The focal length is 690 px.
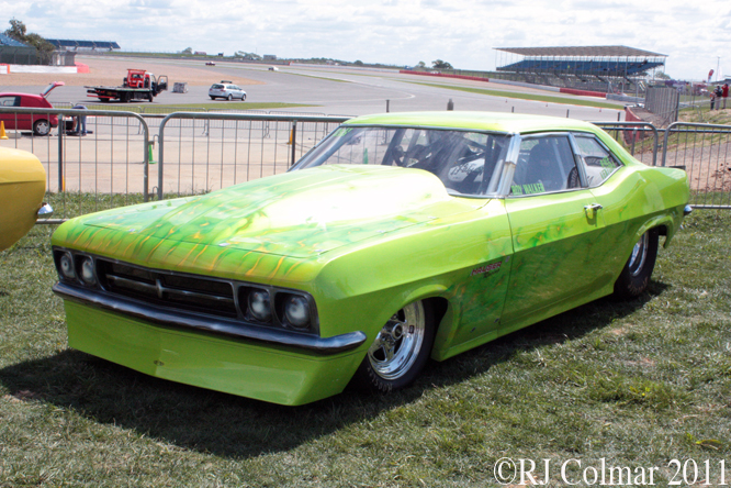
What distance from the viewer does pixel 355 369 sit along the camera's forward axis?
122 inches

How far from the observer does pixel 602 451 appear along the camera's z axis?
2.96 metres

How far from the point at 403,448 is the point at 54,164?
10807 mm

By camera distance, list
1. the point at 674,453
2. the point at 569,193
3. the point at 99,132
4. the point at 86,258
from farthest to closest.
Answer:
the point at 99,132 > the point at 569,193 > the point at 86,258 > the point at 674,453

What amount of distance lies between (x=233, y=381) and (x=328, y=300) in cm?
60

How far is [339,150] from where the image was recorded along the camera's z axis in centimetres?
452

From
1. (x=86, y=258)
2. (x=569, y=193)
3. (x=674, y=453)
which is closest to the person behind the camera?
(x=674, y=453)

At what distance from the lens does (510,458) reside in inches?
113

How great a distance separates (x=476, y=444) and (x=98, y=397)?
6.00 ft

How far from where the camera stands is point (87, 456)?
2783 millimetres

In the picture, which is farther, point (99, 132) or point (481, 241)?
point (99, 132)

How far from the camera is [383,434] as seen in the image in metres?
3.04

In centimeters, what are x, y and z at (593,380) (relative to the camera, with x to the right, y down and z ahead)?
(123, 74, 371)

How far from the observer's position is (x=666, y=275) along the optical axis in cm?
603

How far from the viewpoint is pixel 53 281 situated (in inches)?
208

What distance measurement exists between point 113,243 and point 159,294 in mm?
379

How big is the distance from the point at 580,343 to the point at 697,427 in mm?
1168

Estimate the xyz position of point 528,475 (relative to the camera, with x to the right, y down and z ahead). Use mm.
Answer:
(658, 933, 2775)

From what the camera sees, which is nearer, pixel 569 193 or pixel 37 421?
pixel 37 421

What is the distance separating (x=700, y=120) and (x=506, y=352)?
81.4ft

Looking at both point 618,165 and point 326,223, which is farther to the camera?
point 618,165

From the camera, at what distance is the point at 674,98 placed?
982 inches

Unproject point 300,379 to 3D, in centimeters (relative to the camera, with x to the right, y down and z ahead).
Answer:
(-28, 58, 292)
